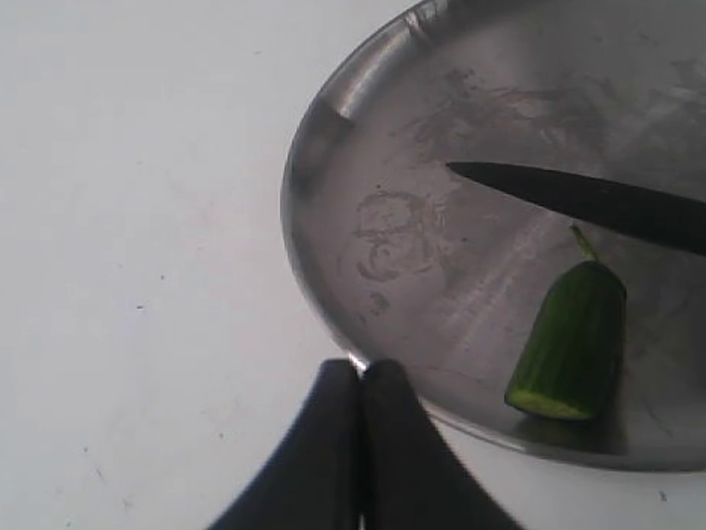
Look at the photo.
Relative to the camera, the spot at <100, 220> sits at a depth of 13 inches.
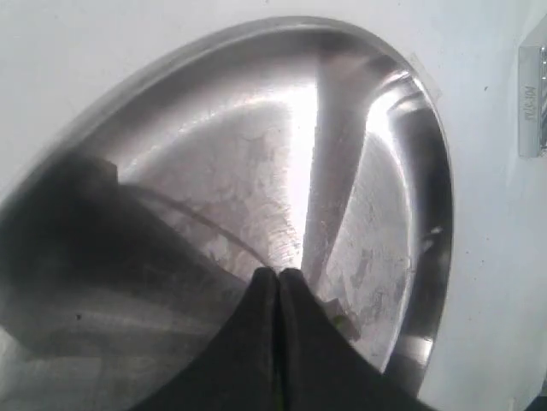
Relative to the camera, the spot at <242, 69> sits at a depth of 5 inches.
